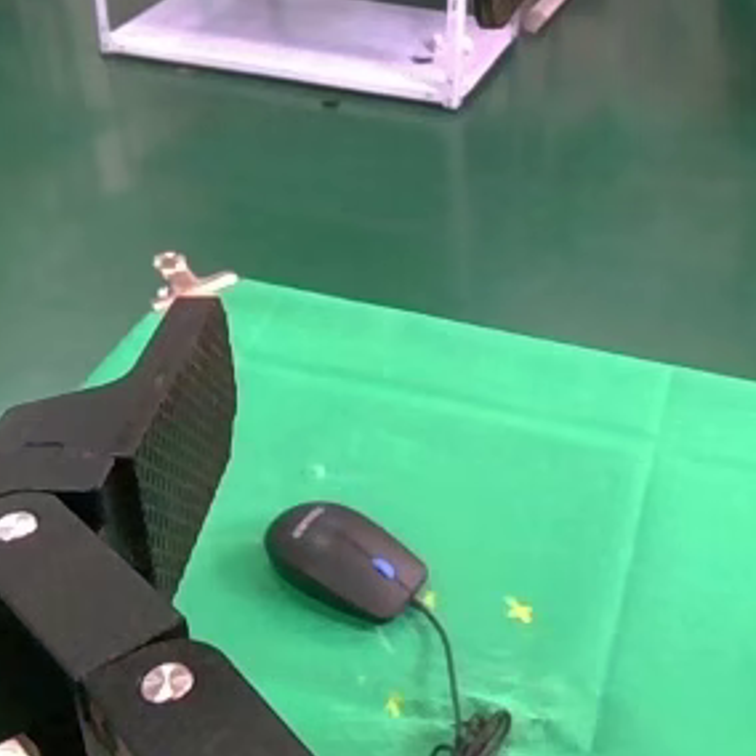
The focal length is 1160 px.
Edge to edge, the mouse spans 2.2 in.
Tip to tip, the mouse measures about 3.9 in.
